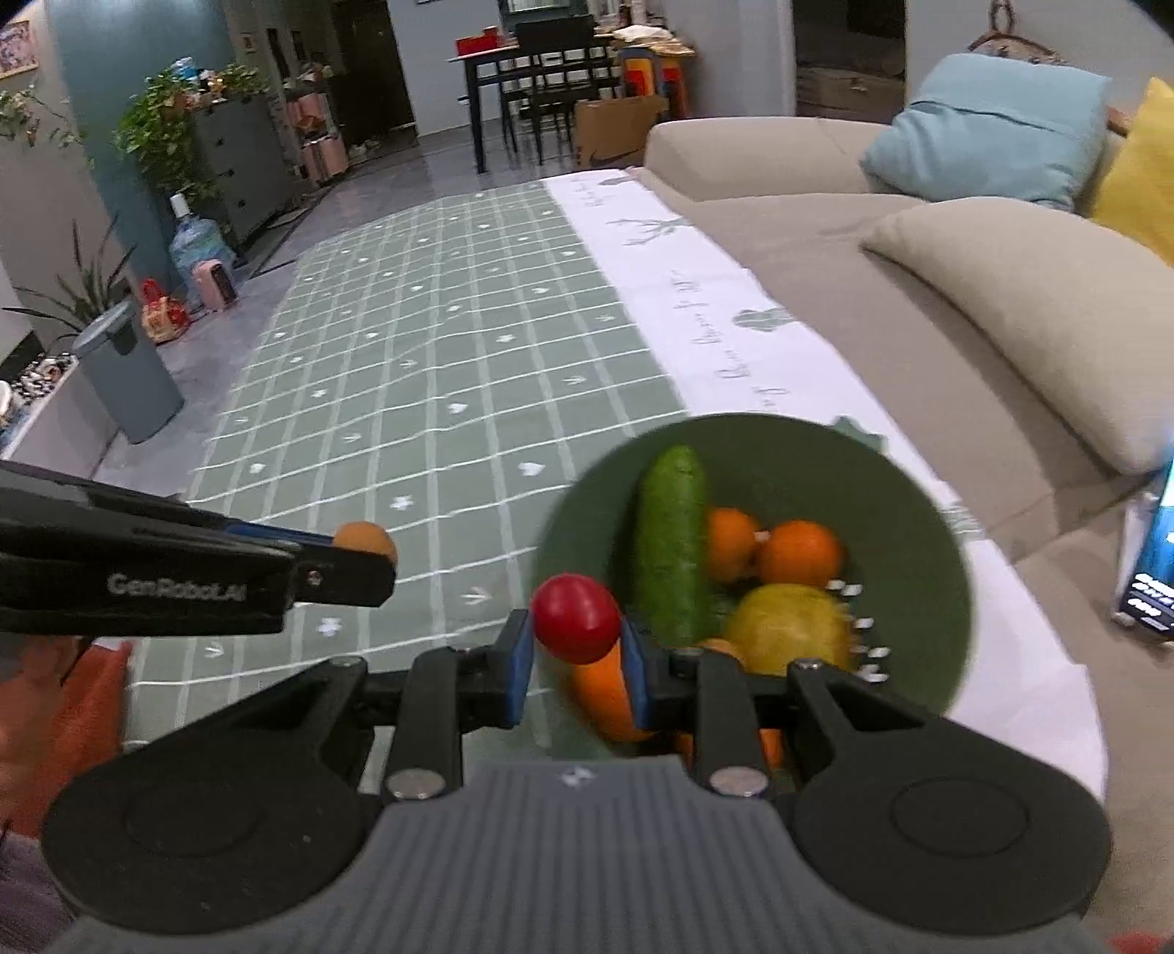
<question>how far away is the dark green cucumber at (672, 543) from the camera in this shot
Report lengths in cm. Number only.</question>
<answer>25.3</answer>
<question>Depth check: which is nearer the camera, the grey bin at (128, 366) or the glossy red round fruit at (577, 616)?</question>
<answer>glossy red round fruit</answer>
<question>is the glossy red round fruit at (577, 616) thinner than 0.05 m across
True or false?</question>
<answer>True.</answer>
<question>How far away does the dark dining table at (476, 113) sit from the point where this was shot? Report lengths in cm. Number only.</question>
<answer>263.1</answer>
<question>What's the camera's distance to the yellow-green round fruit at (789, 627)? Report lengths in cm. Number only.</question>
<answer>21.7</answer>
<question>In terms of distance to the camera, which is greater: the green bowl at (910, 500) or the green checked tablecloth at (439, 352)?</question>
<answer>green checked tablecloth</answer>
